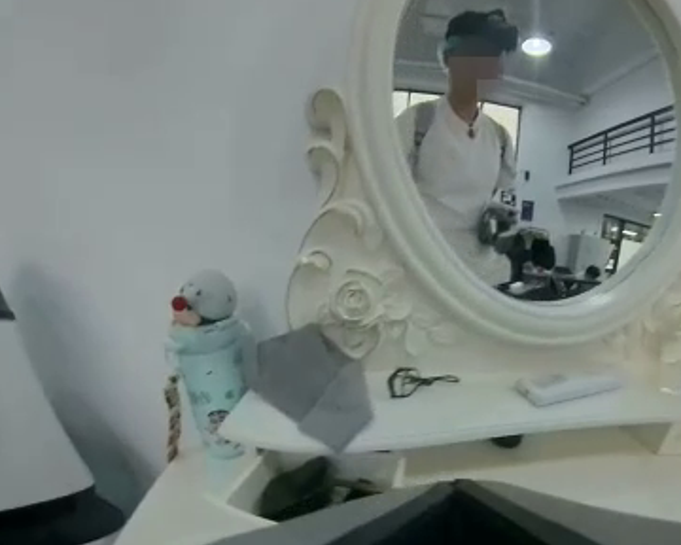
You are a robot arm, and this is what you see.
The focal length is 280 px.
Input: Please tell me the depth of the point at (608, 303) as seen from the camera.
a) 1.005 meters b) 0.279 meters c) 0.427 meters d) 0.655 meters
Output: b)
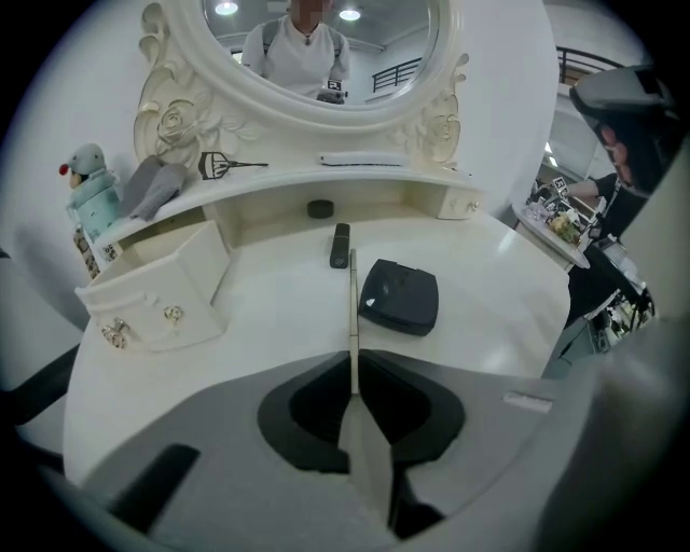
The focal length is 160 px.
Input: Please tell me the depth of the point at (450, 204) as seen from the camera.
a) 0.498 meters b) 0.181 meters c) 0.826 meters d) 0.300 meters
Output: d)
